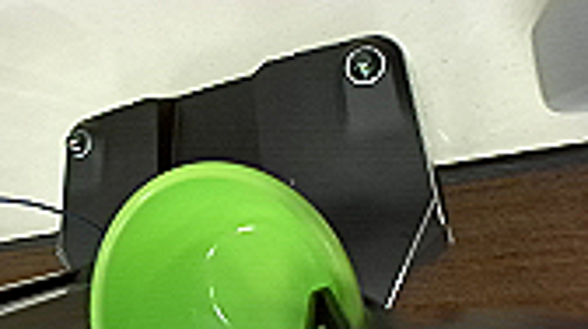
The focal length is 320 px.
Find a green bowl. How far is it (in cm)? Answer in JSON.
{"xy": [222, 257], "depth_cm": 16.6}
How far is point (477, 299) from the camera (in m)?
0.588
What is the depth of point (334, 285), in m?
0.138
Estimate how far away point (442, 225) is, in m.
0.390
